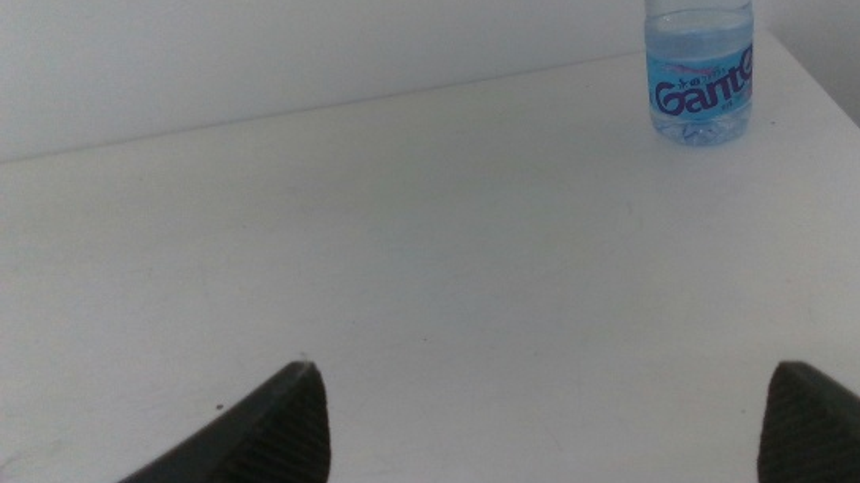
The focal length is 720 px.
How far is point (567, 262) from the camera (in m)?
0.390
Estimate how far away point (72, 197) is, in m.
0.554
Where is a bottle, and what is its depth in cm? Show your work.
Pixel: (699, 3)
Opposite edges: (645, 42), (751, 42)
Size in the image = 751 - 645 = 106 px
Actual size: about 6.3 cm
Distance from the camera = focal length * actual size / size in the image = 720 * 6.3 / 106 = 42.8 cm
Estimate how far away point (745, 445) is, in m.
0.276
